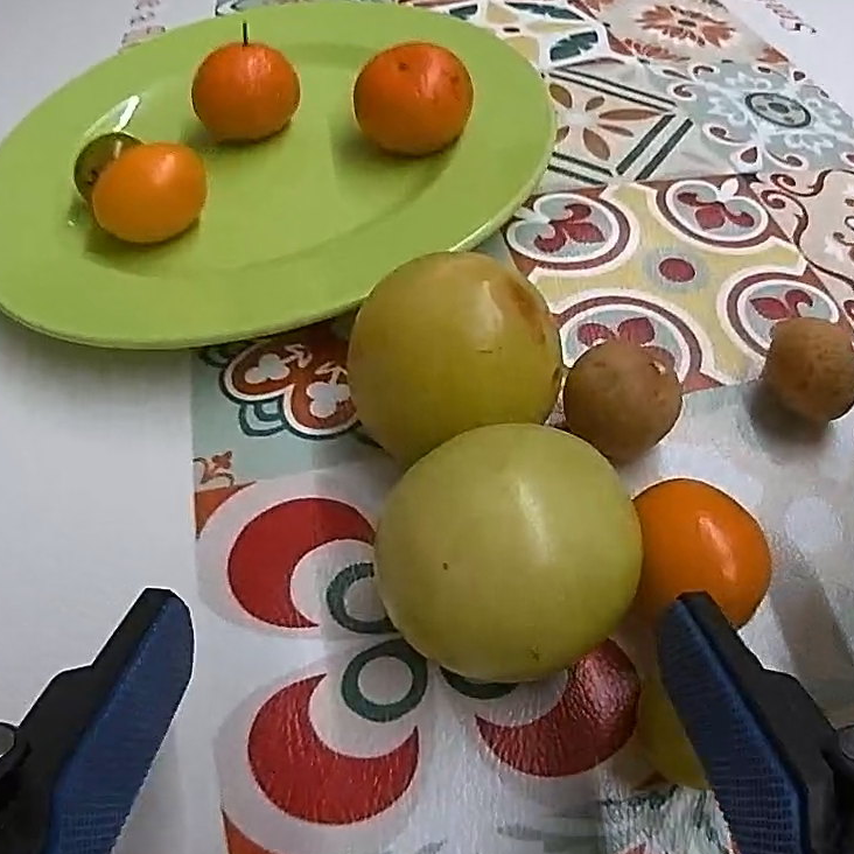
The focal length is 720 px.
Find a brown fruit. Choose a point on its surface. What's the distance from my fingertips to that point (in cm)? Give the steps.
Where the fingertips would meet: pixel (422, 597), depth ≈ 13.1 cm
Brown fruit: pixel (622, 400), depth ≈ 15.9 cm
Ahead = object depth - fingertip depth = 15.9 - 13.1 = 2.8 cm
Right of the fingertips ≈ 4.5 cm
Down from the fingertips ≈ -3.7 cm
Straight-line distance = √(ahead² + right² + down²) = √(2.8² + 4.5² + (-3.7)²) = 6.5 cm
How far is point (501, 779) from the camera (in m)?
0.13
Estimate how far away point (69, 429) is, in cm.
18.9
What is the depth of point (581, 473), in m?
0.12
